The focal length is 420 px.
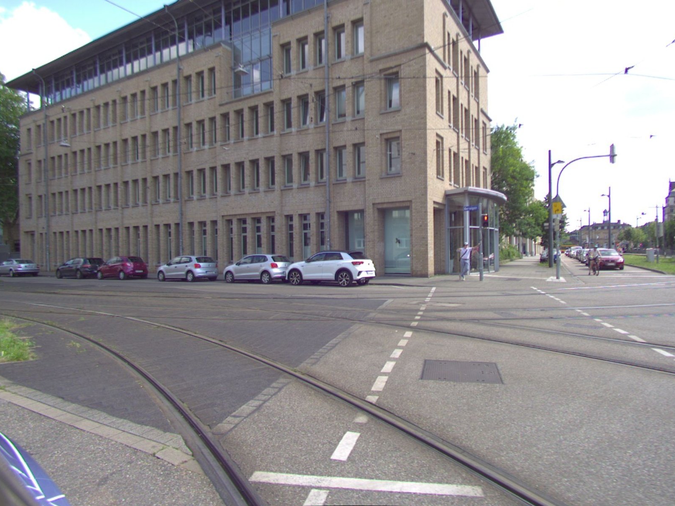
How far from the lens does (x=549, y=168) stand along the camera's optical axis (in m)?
31.6

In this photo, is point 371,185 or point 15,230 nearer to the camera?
point 371,185

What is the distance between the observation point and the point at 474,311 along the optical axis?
998 centimetres

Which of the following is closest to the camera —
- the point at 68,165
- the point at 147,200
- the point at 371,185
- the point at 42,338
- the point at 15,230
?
the point at 42,338

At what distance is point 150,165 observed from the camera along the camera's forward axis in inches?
1268

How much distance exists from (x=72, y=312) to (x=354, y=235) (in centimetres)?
1509

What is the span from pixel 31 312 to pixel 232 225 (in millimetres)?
16645

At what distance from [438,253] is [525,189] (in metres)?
14.0

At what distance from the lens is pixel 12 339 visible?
6869mm

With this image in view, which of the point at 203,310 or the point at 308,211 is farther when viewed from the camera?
the point at 308,211

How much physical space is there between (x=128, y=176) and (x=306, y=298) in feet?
86.3

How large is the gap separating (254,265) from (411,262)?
26.7 feet

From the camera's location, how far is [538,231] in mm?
33832

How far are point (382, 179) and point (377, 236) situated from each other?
113 inches

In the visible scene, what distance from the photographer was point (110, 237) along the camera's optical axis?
35944mm

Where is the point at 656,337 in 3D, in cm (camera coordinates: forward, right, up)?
(658, 516, -133)

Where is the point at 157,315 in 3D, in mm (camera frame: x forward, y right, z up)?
(10365, -4326, -1465)

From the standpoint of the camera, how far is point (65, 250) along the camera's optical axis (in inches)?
1540

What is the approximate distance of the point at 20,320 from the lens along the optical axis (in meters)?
10.00

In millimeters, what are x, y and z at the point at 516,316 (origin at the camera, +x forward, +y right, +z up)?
(9070, 3937, -1344)

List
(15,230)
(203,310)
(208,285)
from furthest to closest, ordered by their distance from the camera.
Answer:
(15,230) > (208,285) > (203,310)

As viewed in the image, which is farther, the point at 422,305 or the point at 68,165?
the point at 68,165

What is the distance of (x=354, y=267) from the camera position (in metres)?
17.5
